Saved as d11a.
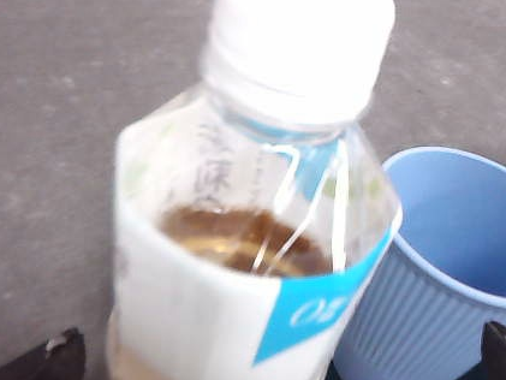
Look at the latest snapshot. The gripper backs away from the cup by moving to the left.
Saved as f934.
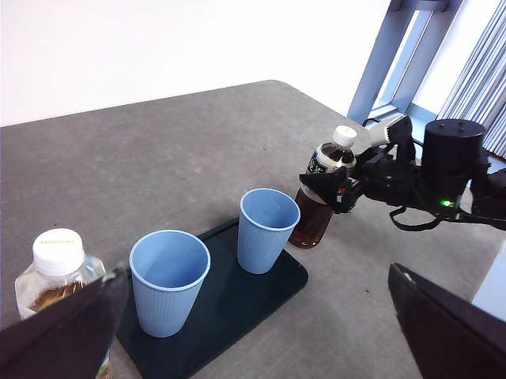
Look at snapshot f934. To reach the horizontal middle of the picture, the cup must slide right.
